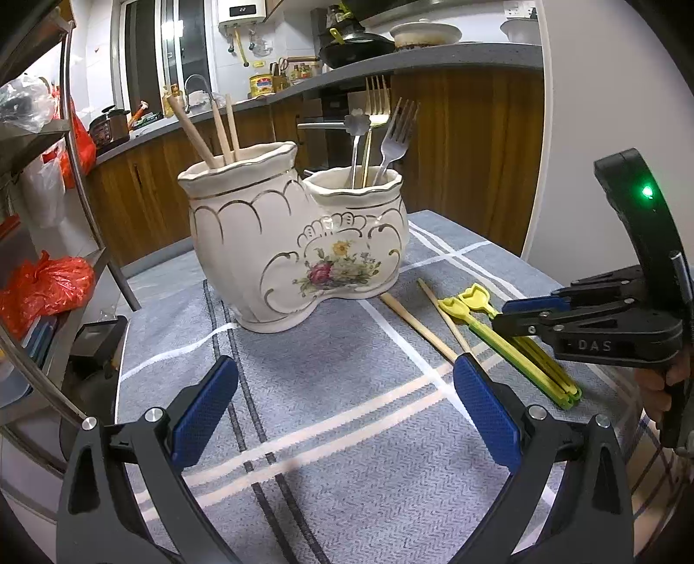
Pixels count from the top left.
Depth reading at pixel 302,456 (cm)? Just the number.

12.7

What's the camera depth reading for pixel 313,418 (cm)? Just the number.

14.7

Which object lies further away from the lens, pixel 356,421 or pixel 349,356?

pixel 349,356

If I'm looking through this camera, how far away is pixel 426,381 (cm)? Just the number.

16.1

